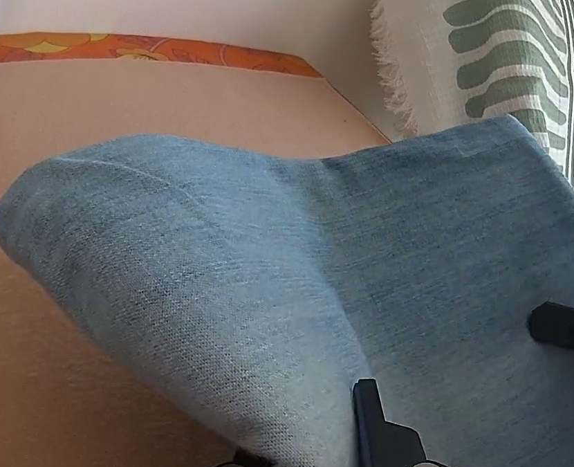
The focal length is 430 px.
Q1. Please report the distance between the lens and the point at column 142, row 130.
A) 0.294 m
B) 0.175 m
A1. A) 0.294 m

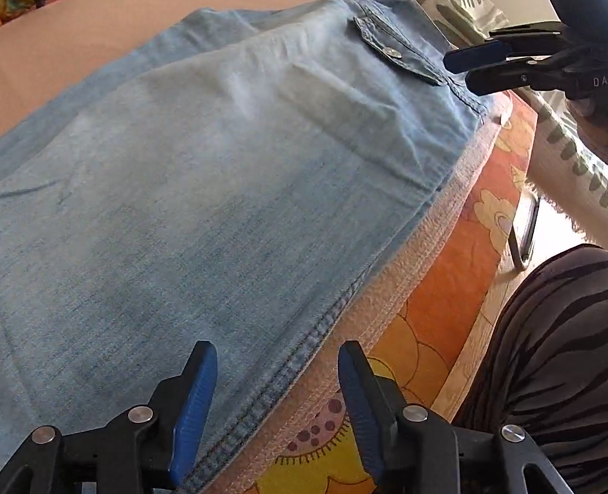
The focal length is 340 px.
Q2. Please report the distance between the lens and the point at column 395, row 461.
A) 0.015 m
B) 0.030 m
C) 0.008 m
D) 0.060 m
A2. D) 0.060 m

